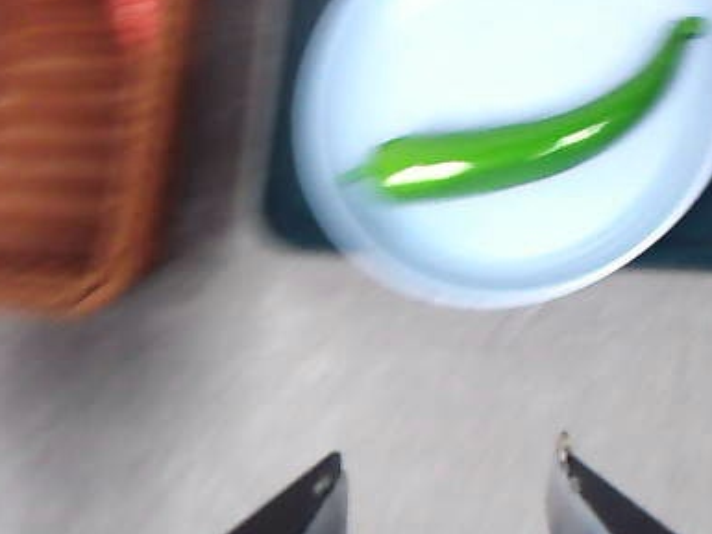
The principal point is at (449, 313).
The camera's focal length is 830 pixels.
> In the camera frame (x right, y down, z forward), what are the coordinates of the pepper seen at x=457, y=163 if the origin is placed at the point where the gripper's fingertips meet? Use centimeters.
(0.4, -9.3, 23.6)
